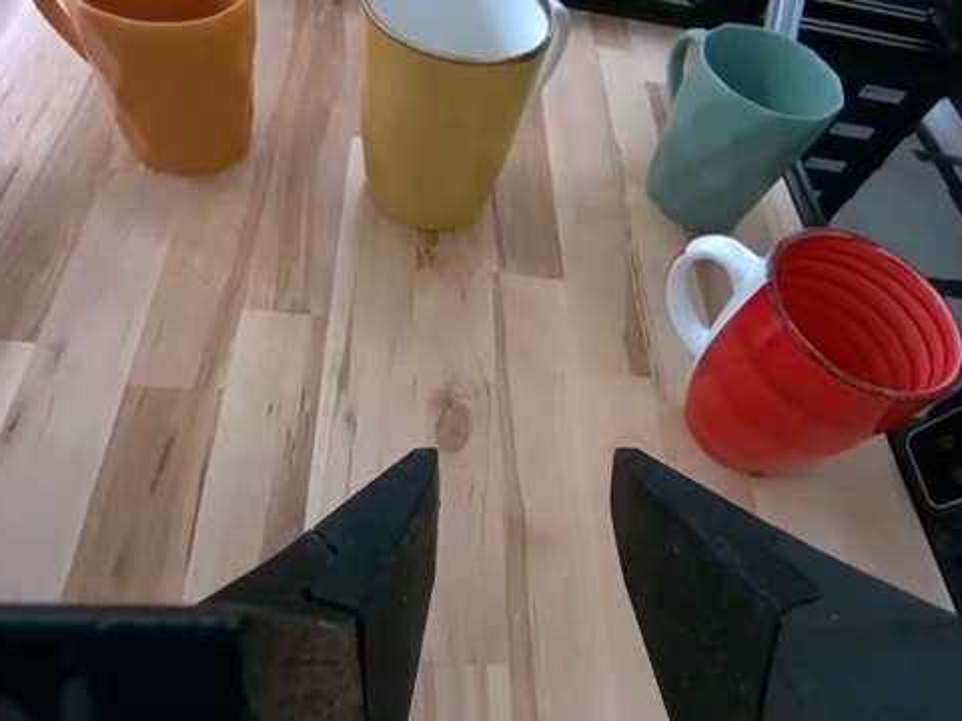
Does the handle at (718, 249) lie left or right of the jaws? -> right
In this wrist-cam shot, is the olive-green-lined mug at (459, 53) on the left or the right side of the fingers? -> left
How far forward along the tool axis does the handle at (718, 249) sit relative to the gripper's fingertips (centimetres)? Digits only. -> 20.1
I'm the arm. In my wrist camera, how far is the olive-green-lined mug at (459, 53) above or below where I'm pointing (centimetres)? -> 8.9 up
